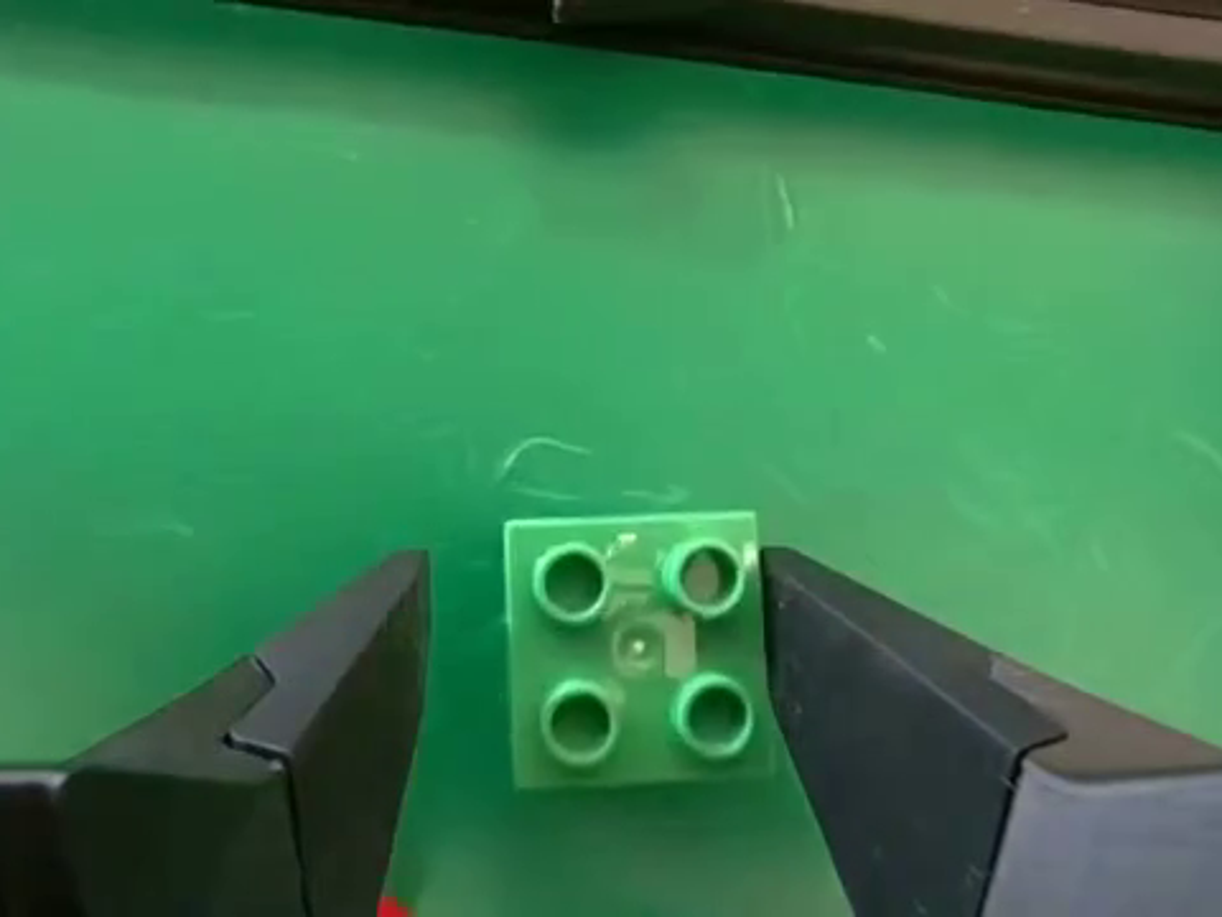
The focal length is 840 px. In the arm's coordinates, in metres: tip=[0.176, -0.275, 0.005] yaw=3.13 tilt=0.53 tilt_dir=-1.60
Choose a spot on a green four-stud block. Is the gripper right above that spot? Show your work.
Green four-stud block: pixel (635, 648)
Spot straight below the gripper: (617, 601)
Offset right in the picture ≈ 0.002 m
Offset up in the picture ≈ -0.006 m
Picture right, in the arm's axes = (cos(yaw), sin(yaw)) = (cos(3.13), sin(3.13)) = (-1.000, 0.012)
Picture up, in the arm's axes = (-sin(yaw), cos(yaw)) = (-0.012, -1.000)
Move = offset right × picture right + offset up × picture up = 0.002 × (-1.000, 0.012) + (-0.006) × (-0.012, -1.000) = (-0.002, 0.006) m
New position = tip + move = (0.176, -0.275) + (-0.002, 0.006) = (0.174, -0.269) m
Length of the move = √((-0.002)² + 0.006²) = 0.006 m
Lined up (within 0.02 m)? 0.006 < 0.02, so yes
